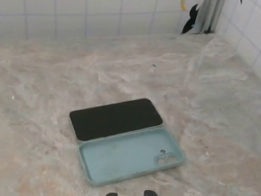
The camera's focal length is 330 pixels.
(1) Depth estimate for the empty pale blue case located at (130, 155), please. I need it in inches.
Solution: 19.4
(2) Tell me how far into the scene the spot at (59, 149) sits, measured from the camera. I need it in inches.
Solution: 19.0
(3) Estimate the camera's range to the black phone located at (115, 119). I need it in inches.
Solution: 21.0
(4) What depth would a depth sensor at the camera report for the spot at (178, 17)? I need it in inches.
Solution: 33.2
